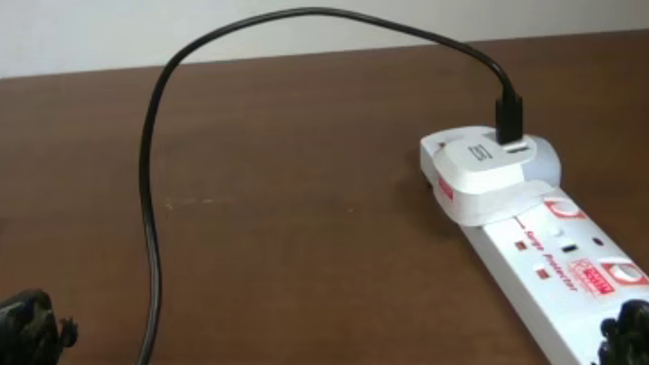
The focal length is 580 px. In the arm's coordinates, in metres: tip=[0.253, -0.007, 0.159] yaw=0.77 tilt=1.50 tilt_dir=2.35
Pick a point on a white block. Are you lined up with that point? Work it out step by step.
White block: at (489, 164)
Spot straight below the gripper: below the picture
Offset right in the picture ≈ 0.070 m
Offset up in the picture ≈ 0.201 m
Picture right, in the arm's axes = (cos(yaw), sin(yaw)) = (cos(0.77), sin(0.77)) = (0.718, 0.696)
Picture up, in the arm's axes = (-sin(yaw), cos(yaw)) = (-0.696, 0.718)
Move = offset right * picture right + offset up * picture up = 0.070 * (0.718, 0.696) + 0.201 * (-0.696, 0.718) = (-0.090, 0.193) m
Target = tip + move = (0.253, -0.007) + (-0.090, 0.193) = (0.163, 0.186) m
Distance to move = sqrt((-0.090)^2 + 0.193^2) = 0.213 m
Lined up (within 0.02 m)? 0.213 >= 0.02, so no
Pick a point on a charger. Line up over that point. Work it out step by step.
Charger: at (150, 221)
Spot straight below the gripper: below the picture
Offset right in the picture ≈ -0.144 m
Offset up in the picture ≈ 0.238 m
Picture right, in the arm's axes = (cos(yaw), sin(yaw)) = (cos(0.77), sin(0.77)) = (0.718, 0.696)
Picture up, in the arm's axes = (-sin(yaw), cos(yaw)) = (-0.696, 0.718)
Move = offset right * picture right + offset up * picture up = -0.144 * (0.718, 0.696) + 0.238 * (-0.696, 0.718) = (-0.269, 0.071) m
Target = tip + move = (0.253, -0.007) + (-0.269, 0.071) = (-0.016, 0.064) m
Distance to move = sqrt((-0.269)^2 + 0.071^2) = 0.278 m
Lined up before the move (within 0.02 m)? 0.278 >= 0.02, so no
